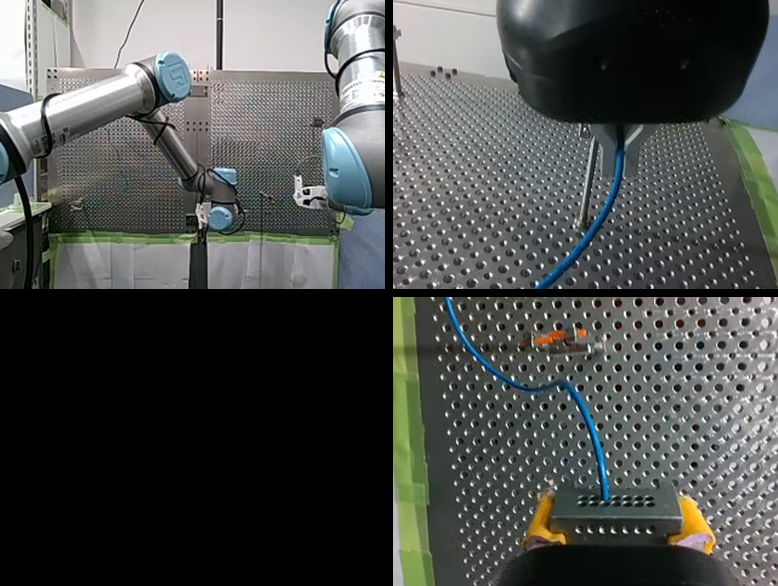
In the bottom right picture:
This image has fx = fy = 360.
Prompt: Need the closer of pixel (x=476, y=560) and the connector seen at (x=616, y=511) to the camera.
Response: the connector seen at (x=616, y=511)

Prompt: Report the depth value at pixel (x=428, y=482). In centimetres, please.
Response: 44.7 cm

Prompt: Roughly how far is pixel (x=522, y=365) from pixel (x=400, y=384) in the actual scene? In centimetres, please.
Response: 14.4 cm

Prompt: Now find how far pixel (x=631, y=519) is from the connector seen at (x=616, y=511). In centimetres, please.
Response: 0.6 cm

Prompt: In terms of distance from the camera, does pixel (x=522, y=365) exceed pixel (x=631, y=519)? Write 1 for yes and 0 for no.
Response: 1

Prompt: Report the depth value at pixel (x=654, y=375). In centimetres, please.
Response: 36.5 cm

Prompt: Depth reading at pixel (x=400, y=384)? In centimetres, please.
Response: 42.5 cm

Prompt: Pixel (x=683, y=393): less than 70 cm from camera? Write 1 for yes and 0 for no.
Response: 1

